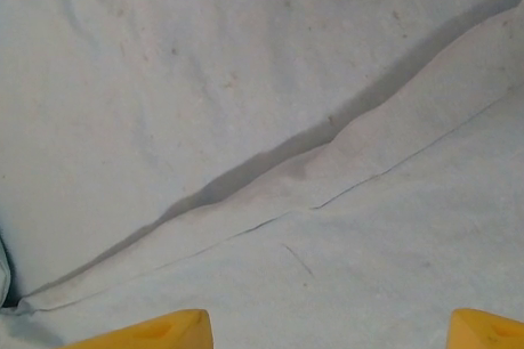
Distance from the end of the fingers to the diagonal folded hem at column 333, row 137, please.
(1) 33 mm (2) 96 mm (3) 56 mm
(2) 96 mm
